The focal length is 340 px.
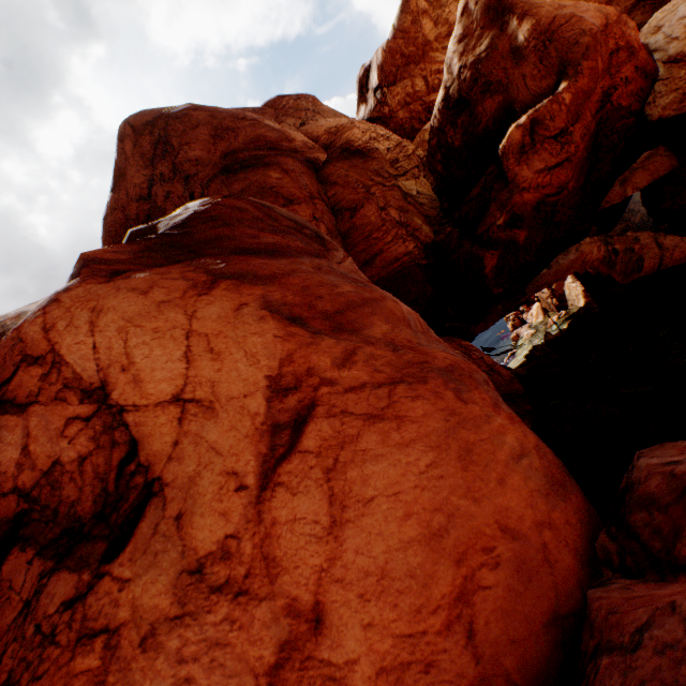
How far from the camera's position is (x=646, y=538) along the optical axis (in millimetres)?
6422

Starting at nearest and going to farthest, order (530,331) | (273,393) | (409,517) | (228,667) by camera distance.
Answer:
(228,667), (409,517), (273,393), (530,331)

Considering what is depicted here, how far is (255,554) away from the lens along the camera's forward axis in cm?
556

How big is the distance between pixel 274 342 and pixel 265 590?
4.52 m

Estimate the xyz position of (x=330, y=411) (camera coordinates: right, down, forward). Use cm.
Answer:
(-26, 143, 719)

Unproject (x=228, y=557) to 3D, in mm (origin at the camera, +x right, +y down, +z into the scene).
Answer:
(-1841, 3466, 5531)

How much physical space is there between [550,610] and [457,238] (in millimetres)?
17231

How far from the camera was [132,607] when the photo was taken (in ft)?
17.3

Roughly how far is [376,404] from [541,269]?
1776 centimetres

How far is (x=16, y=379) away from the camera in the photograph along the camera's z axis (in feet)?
24.5

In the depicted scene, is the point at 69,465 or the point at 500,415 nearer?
the point at 69,465

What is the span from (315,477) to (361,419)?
1.51m

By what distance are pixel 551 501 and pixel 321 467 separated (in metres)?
5.12

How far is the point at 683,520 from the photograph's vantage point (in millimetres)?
5891

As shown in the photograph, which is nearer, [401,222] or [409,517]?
[409,517]

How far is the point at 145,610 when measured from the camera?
5.20 meters

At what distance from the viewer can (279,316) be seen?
820 cm

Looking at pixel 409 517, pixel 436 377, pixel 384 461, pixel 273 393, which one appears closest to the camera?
pixel 409 517

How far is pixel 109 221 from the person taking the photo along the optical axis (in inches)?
1131

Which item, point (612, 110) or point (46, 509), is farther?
point (612, 110)

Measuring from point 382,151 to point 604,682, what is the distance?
2765cm

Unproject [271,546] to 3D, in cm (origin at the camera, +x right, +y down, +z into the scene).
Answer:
(-117, 334, 563)

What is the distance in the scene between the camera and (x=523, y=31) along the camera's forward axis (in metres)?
14.9
